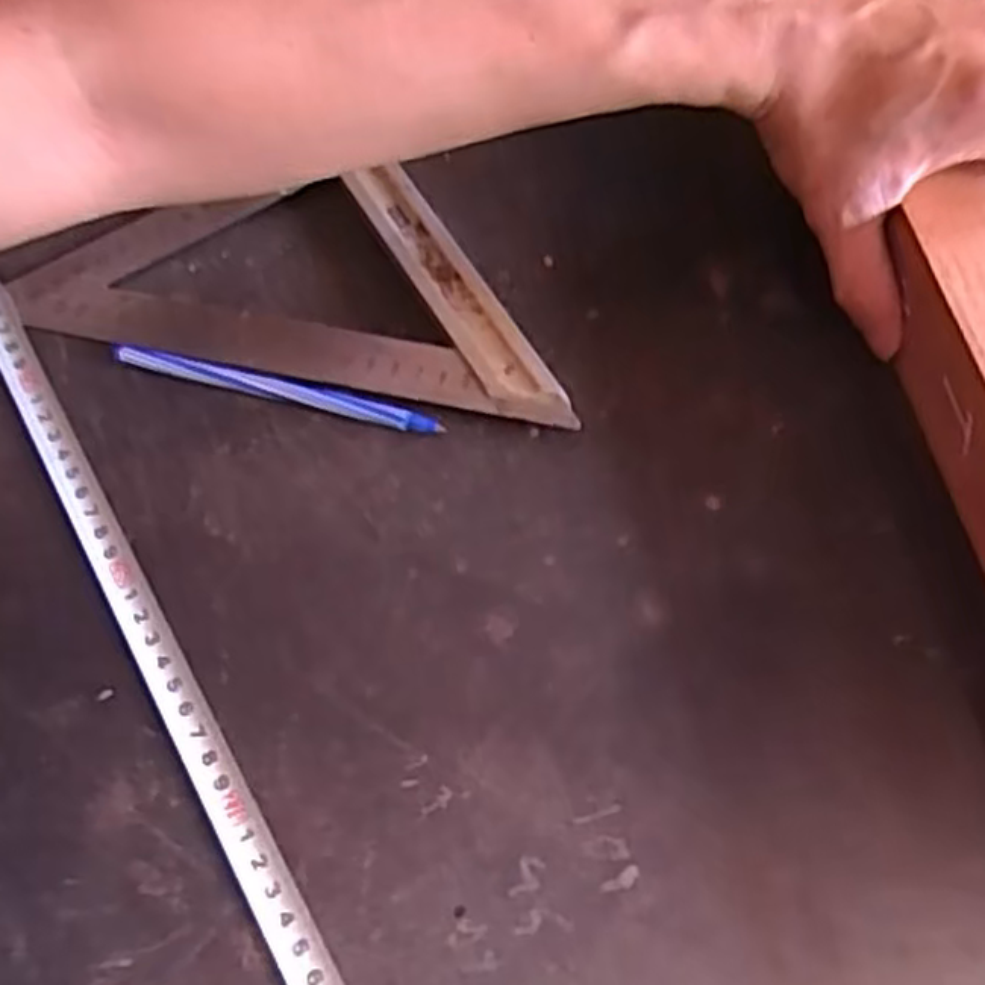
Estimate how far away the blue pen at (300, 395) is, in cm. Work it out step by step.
Edge pixels: (114, 349), (444, 427)
Real size across the line of sight: about 13.5 cm
Size in pixels = sqrt((444 - 114)^2 + (427 - 349)^2) = 339 px
Focal length: about 1040 px
Distance = focal length * real size / size in pixels = 1040 * 13.5 / 339 = 41.4 cm
